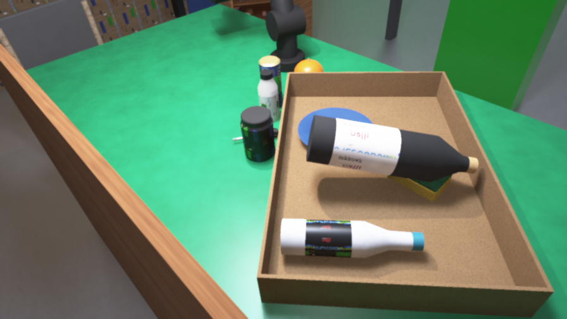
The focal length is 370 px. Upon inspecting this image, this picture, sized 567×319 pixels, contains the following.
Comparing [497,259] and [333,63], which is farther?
[333,63]

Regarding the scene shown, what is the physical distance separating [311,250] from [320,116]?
23.7 cm

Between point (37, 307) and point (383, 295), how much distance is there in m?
1.504

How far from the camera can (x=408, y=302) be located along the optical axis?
1.759 feet

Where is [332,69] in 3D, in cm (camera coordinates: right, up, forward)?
(15.1, 27.7, 112.2)

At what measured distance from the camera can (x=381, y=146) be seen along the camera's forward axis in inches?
25.17

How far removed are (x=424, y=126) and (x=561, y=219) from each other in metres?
0.331

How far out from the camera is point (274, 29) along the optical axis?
104.5 centimetres

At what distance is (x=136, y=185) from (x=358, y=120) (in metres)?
0.531

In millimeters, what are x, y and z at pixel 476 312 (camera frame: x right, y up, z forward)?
(284, -225, 538)

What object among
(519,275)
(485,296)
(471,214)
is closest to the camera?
(485,296)

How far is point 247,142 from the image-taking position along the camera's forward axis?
782mm

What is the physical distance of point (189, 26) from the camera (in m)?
1.441

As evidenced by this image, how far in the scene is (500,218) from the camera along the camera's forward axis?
621 mm

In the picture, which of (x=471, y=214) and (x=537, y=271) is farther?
(x=471, y=214)

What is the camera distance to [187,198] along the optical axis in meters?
0.749

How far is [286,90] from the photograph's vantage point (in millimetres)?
901

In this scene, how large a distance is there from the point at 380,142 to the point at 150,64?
2.900 ft

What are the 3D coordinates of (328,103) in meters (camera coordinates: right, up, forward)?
(0.119, 0.150, 0.978)

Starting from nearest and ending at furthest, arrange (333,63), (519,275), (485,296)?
(485,296) < (519,275) < (333,63)

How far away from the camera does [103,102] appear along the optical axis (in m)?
1.045

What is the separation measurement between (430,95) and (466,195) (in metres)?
0.357
